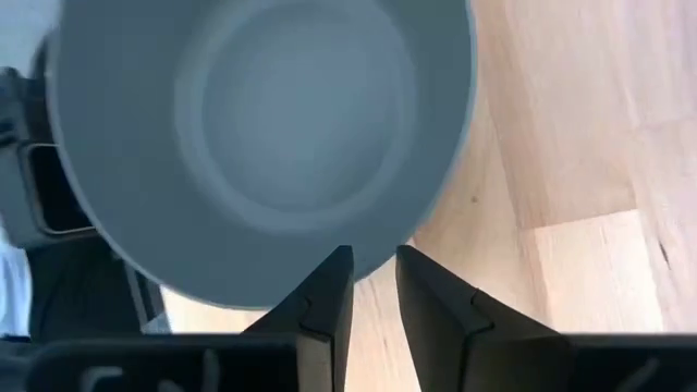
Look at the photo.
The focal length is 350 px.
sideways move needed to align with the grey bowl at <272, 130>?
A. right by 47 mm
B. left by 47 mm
B
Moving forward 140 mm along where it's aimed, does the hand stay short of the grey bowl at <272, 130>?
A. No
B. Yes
A
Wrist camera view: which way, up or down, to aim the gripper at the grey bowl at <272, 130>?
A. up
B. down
A
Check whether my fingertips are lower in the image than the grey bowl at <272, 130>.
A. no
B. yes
B
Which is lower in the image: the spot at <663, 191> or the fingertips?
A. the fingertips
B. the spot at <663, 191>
A
